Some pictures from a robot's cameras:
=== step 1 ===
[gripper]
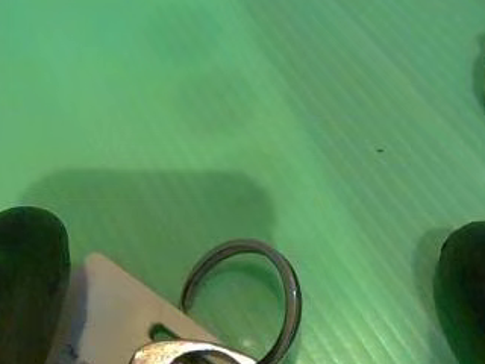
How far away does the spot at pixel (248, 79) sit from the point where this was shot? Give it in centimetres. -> The camera is 12.8 cm from the spot at pixel (248, 79).
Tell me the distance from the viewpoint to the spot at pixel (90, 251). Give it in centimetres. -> I'd say 11.3 cm.
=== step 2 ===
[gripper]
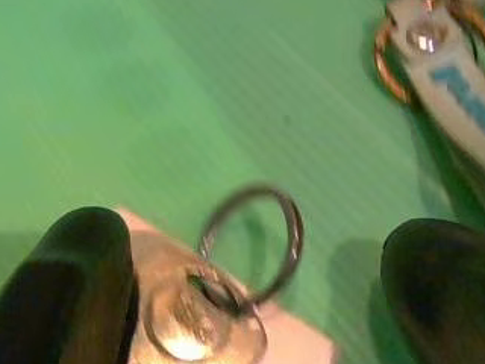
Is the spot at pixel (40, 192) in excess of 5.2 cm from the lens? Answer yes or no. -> Yes
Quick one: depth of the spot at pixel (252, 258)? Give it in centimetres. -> It's 11.3 cm away.
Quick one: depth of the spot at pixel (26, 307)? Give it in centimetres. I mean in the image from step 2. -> Maybe 7.0 cm.
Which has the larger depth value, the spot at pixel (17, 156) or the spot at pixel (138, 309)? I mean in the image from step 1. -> The spot at pixel (17, 156) is farther.
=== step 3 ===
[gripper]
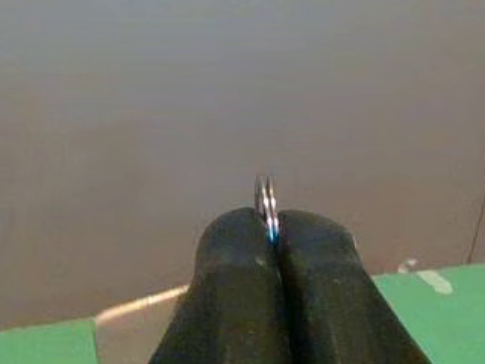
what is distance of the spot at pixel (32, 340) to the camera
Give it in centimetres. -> 43.0 cm, roughly.
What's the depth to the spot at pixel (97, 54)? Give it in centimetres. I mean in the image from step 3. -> 75.2 cm or so.
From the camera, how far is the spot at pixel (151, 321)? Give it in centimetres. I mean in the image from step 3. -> Approximately 10.7 cm.
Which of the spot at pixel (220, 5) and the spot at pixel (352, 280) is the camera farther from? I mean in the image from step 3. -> Farther: the spot at pixel (220, 5)
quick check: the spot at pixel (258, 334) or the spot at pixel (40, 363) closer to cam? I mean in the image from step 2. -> The spot at pixel (40, 363) is nearer the lens.
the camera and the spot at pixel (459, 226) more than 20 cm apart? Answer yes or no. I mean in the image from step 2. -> No
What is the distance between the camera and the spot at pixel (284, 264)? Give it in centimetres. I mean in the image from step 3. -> Close to 8.3 cm.
